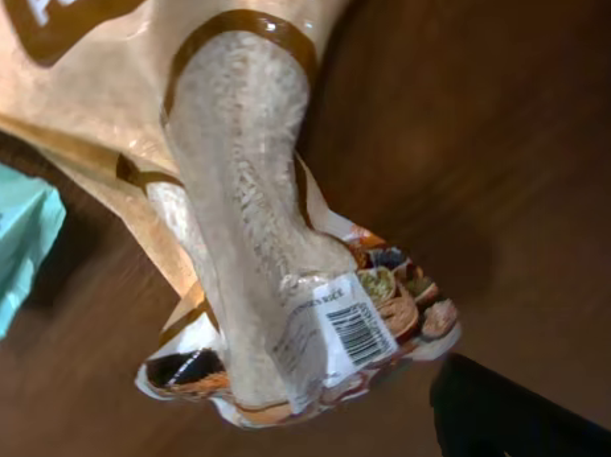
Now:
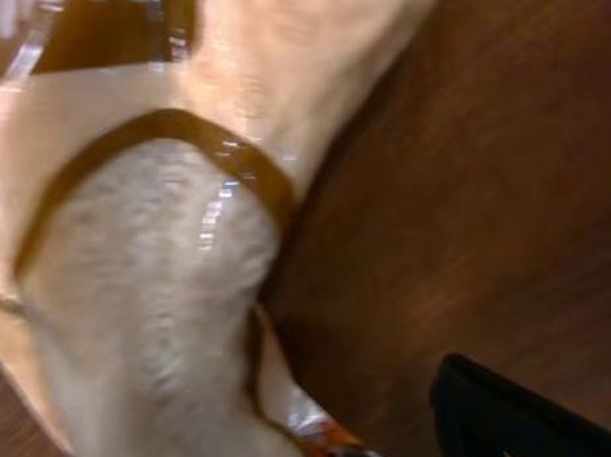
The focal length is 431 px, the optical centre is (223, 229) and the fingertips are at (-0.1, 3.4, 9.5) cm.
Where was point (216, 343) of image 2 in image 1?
[277, 170]
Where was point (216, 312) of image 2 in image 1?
[274, 147]
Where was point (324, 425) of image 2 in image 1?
[359, 233]
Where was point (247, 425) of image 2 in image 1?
[305, 234]
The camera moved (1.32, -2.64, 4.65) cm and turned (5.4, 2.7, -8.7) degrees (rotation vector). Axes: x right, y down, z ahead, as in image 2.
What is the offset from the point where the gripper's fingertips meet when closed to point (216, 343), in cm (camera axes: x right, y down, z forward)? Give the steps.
Match in image 1: (277, 170)
Lens distortion: small
With the camera's turn undone = (277, 170) rotated by (-5.4, -2.7, 8.7) degrees = (261, 218)
Parallax in y = 218 - 343 = -125 px
Pixels from centre = 218 - 229 = -11 px
Depth = (focal length * move down - pixels from centre * move ahead) / parallax = (431 * (-2.64) - (-11) * 4.65) / (-125) = (-1137.84 - (-51.15)) / (-125) = -1086.69 / (-125) = 8.7 cm
Right of the camera = (x - centre x) * depth / focal length = (216 - 223) * 8.7 / 431 = -0.1 cm
Down from the camera = (y - centre y) * depth / focal length = (343 - 229) * 8.7 / 431 = 2.3 cm
Offset = (right, down, depth) - fingertips = (-0.1, 2.3, 8.7) - (-0.1, 3.4, 9.5) = (0.0, -1.1, -0.8) cm
Between the fingers? maybe
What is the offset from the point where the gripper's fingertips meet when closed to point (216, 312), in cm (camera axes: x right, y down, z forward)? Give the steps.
Match in image 1: (274, 147)
Lens distortion: small
With the camera's turn undone = (274, 147) rotated by (-5.4, -2.7, 8.7) degrees = (262, 196)
Parallax in y = 196 - 312 = -116 px
Pixels from centre = 196 - 229 = -33 px
Depth = (focal length * move down - pixels from centre * move ahead) / parallax = (431 * (-2.64) - (-33) * 4.65) / (-116) = (-1137.84 - (-153.45)) / (-116) = -984.39 / (-116) = 8.5 cm
Right of the camera = (x - centre x) * depth / focal length = (216 - 223) * 8.5 / 431 = -0.1 cm
Down from the camera = (y - centre y) * depth / focal length = (312 - 229) * 8.5 / 431 = 1.6 cm
Offset = (right, down, depth) - fingertips = (-0.1, 1.6, 8.5) - (-0.1, 3.4, 9.5) = (0.0, -1.8, -1.0) cm
Between the fingers? no
